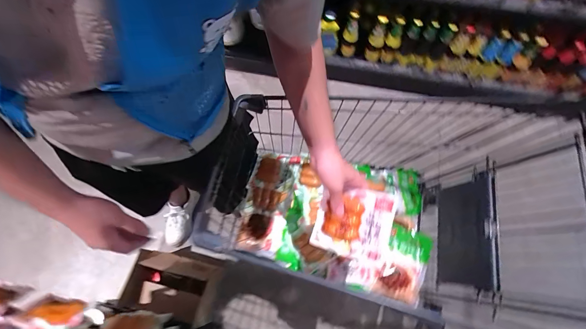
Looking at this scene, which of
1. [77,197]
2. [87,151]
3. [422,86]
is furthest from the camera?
[422,86]

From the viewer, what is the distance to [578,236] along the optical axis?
0.49 metres

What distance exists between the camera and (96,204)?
42.7 cm

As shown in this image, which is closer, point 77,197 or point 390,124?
point 77,197

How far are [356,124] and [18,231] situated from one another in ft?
5.47

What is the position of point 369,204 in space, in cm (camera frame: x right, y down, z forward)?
(14.3, 7.6, 52.5)

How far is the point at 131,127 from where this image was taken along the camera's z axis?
0.39 meters

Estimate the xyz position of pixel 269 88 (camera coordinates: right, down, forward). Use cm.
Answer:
(-13.3, -43.7, 161.5)

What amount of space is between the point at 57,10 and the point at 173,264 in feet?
3.38

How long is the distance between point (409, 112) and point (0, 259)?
1.77 m

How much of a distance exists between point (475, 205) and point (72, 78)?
0.80m

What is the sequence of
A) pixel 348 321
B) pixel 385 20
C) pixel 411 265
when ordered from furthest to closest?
1. pixel 385 20
2. pixel 348 321
3. pixel 411 265

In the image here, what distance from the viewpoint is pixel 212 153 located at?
1.969ft

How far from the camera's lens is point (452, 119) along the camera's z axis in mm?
599

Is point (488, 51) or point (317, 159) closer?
point (317, 159)

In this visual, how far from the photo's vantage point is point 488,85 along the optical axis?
1.43 meters

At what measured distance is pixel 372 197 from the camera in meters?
0.53

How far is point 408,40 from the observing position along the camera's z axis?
1.31 metres

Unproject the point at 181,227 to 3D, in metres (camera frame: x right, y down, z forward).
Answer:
(-0.492, 0.278, 1.247)

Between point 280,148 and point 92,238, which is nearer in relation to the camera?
point 92,238

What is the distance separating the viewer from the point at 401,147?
76.5 cm

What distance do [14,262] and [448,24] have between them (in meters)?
2.19

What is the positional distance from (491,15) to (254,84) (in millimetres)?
1166
